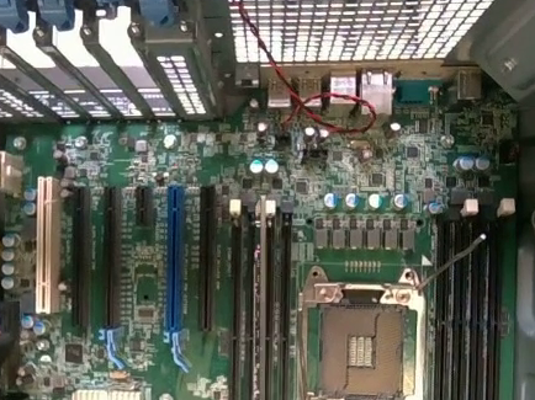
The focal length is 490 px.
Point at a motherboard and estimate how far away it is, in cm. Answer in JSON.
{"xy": [243, 273], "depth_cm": 30.3}
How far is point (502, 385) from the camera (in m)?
0.291
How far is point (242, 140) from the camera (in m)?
0.306
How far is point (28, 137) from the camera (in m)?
0.318
